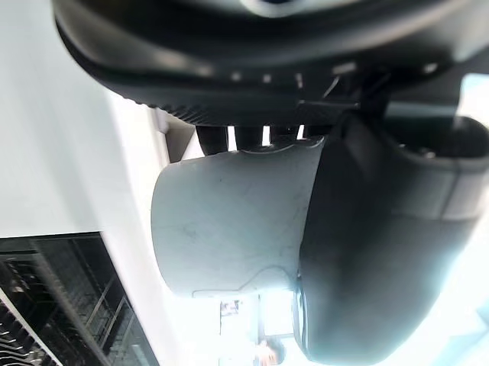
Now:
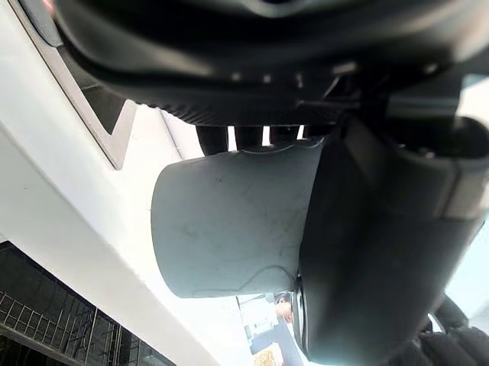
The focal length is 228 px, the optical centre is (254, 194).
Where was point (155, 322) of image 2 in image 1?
[160, 302]
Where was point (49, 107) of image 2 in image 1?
[149, 161]
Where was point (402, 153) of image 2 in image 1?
on the gripper
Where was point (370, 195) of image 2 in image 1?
on the gripper
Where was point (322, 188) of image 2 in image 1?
on the gripper
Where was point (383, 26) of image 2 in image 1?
on the gripper
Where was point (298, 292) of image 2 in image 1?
on the gripper
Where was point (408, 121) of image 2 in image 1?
on the gripper
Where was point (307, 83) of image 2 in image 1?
on the gripper
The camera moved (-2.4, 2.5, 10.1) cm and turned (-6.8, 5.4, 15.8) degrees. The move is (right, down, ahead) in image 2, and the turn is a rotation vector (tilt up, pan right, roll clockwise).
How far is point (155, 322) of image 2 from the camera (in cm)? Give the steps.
In image 1: (160, 302)
Lens distortion: small
Without the rotation = (160, 302) rotated by (6.8, -5.4, -15.8) degrees = (169, 298)
Parallax in y = 298 - 322 = -24 px
Pixels from centre = 298 - 194 = 104 px
Depth = (focal length · move down - pixels from centre · move ahead) / parallax = (228 · 2.5 - 104 · 10.1) / (-24) = (570 - 1050.4) / (-24) = -480.4 / (-24) = 20.0 cm
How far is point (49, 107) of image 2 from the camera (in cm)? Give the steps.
In image 1: (149, 161)
Lens distortion: small
Without the rotation = (149, 161) rotated by (6.8, -5.4, -15.8) degrees = (110, 166)
Parallax in x = 110 - 49 = 61 px
Pixels from centre = 110 - 254 = -144 px
Depth = (focal length · move right - pixels from centre · move ahead) / parallax = (228 · (-2.4) - (-144) · 10.1) / 61 = (-547.2 - (-1454.4)) / 61 = 907.2 / 61 = 14.9 cm
